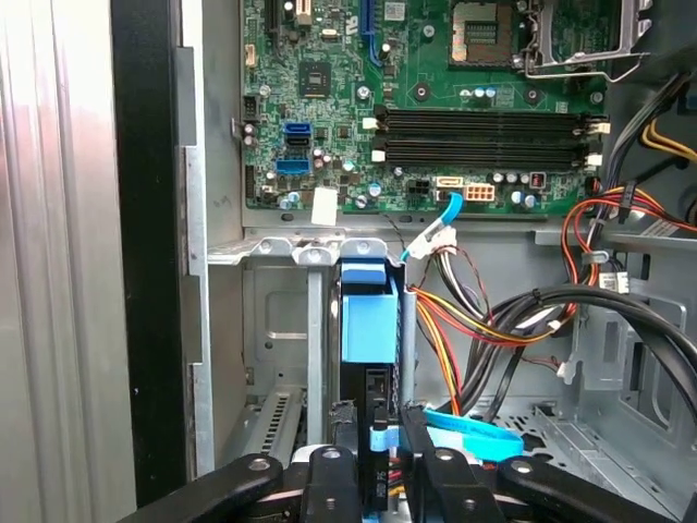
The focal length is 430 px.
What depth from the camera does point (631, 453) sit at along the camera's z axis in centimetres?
26.9

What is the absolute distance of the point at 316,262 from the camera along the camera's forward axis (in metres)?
0.164

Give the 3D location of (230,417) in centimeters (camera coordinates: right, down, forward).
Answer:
(-7.4, 9.4, 26.9)

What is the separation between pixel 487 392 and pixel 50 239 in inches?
13.97

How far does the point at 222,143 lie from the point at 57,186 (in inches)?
6.30

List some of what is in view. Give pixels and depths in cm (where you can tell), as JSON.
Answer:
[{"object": "disk", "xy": [367, 320], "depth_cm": 16.9}, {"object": "flat blue cable", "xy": [468, 435]}]

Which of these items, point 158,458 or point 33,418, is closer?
point 158,458

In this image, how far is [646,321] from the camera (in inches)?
8.84

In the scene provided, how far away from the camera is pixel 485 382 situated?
10.69 inches

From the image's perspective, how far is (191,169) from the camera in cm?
15.1

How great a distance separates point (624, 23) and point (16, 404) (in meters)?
0.517

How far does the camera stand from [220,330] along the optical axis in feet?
0.872

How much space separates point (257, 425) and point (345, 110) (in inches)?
8.62

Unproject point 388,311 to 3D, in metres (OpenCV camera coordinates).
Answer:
(0.015, 0.017, 0.168)

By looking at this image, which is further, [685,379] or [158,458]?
[685,379]

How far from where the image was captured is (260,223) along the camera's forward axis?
0.315 metres

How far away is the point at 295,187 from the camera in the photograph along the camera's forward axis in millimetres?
304

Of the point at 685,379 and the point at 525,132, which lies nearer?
the point at 685,379
